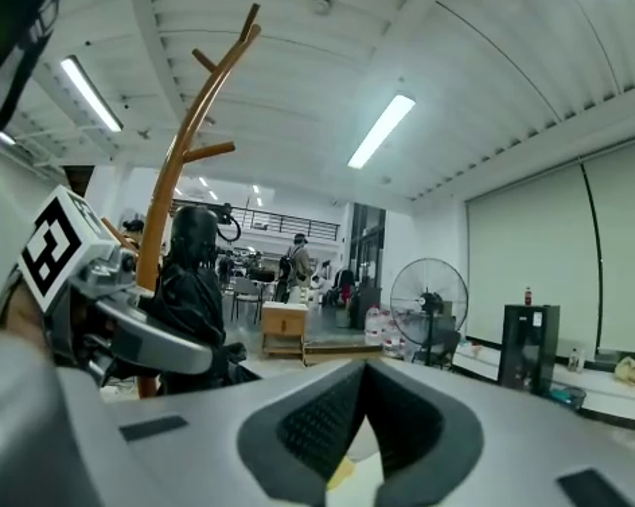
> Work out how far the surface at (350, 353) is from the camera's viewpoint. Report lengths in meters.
2.9 m
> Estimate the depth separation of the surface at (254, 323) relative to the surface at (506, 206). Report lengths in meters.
1.6 m
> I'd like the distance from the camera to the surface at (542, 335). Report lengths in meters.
0.9 m
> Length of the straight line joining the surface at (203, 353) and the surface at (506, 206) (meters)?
3.2 m
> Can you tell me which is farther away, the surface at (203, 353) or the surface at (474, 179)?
the surface at (474, 179)
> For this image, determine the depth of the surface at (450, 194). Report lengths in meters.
2.7 m
